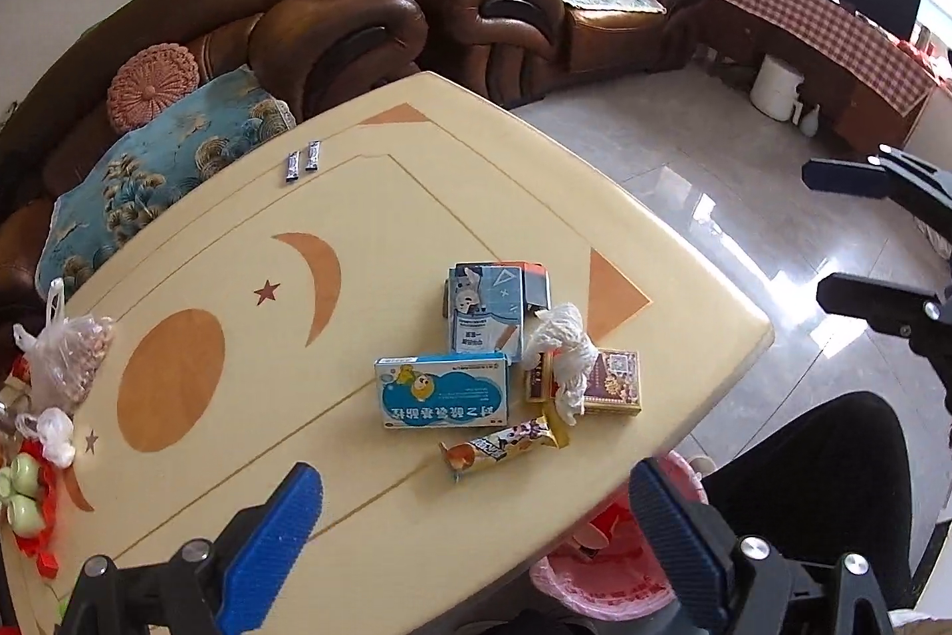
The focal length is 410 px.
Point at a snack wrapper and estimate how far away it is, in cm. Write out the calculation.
Pixel: (502, 447)
Edge pixels: (447, 464), (563, 424)
Apparent span = sqrt((563 - 447)^2 + (464 - 424)^2) = 123 px
Real span: about 10.2 cm
Depth = focal length * real span / apparent span = 410 * 10.2 / 123 = 34.0 cm
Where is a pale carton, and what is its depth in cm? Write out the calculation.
Pixel: (482, 314)
Edge pixels: (486, 264), (486, 352)
Apparent span = 352 - 264 = 88 px
Real span: about 7.6 cm
Depth = focal length * real span / apparent span = 410 * 7.6 / 88 = 35.4 cm
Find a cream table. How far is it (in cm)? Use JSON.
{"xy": [227, 248], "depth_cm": 49.3}
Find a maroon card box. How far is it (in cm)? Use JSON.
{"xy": [612, 384], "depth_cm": 34.9}
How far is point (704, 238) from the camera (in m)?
1.045
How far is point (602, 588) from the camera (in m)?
0.555
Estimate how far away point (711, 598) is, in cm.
6.3
